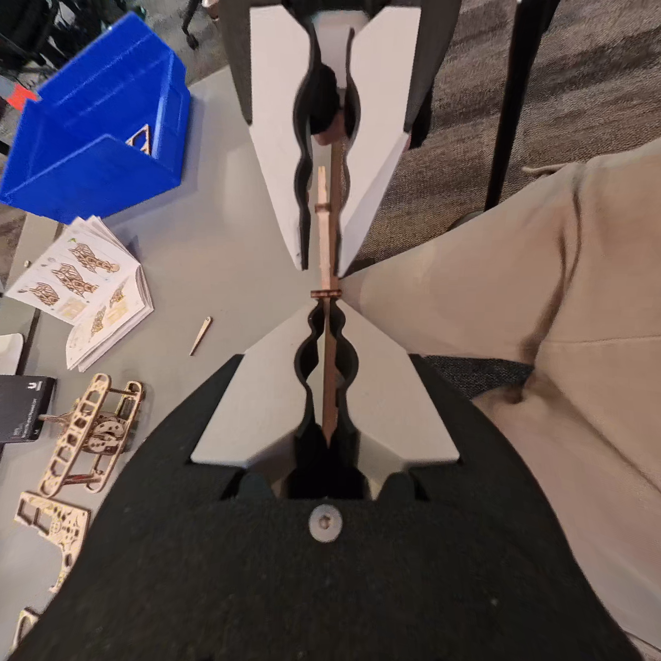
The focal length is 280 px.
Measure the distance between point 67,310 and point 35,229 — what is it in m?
0.331

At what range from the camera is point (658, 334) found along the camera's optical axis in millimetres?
198

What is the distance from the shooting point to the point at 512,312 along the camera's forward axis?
260mm

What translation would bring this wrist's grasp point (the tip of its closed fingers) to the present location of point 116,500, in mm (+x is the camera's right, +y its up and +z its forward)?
(-44, -49, -96)

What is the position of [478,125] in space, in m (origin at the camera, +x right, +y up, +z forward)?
(0.493, 0.685, 0.928)

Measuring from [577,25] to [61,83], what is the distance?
1.391 metres

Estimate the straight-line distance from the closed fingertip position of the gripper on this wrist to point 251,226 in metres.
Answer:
0.247

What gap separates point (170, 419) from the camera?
0.240ft

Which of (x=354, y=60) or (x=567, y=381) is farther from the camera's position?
(x=567, y=381)

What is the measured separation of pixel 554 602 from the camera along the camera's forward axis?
0.041 metres

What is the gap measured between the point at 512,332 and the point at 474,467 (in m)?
0.255

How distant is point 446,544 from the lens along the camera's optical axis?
0.047m

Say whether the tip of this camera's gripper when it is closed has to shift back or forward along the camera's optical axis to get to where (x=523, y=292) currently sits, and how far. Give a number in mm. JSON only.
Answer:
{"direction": "forward", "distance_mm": 99}

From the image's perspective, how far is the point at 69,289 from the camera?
416mm

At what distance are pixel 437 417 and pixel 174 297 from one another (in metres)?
0.392

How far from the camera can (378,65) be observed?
0.108 metres

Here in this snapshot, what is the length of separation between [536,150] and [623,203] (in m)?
0.851

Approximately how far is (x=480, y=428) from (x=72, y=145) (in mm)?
803

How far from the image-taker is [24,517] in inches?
15.64

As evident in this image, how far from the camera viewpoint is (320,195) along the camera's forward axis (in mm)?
124

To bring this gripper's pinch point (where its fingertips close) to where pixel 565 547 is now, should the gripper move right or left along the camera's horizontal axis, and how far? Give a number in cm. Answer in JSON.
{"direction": "right", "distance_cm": 4.2}

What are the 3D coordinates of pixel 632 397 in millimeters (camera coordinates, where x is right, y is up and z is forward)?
(215, -48, 198)

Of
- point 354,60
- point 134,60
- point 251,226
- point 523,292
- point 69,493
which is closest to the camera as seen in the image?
point 354,60

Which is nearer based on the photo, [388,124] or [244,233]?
[388,124]

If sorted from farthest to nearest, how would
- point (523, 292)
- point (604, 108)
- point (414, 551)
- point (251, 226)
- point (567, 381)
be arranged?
point (604, 108) → point (251, 226) → point (523, 292) → point (567, 381) → point (414, 551)

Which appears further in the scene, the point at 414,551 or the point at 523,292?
the point at 523,292

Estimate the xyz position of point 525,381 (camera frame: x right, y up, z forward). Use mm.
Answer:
(212, -56, 302)
